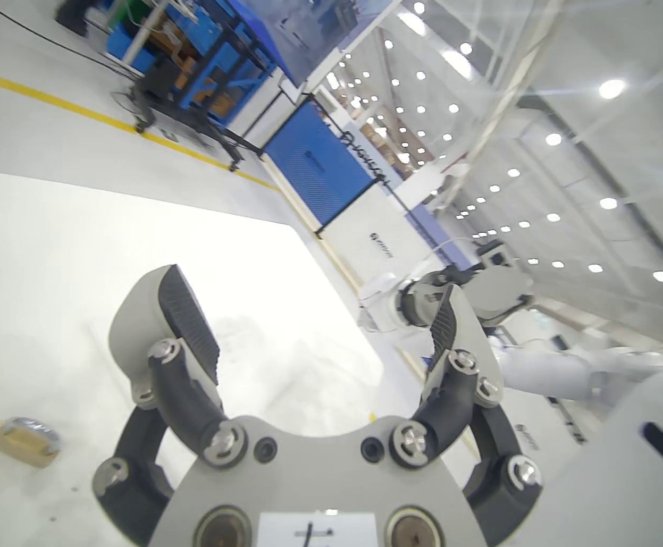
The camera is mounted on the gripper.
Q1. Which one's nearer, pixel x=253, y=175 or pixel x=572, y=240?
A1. pixel x=253, y=175

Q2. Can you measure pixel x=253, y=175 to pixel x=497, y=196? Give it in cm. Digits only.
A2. 558

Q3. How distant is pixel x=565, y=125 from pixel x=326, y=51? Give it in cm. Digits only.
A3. 420

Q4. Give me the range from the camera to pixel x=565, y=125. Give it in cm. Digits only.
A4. 390

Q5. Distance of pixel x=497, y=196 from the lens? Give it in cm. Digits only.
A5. 584

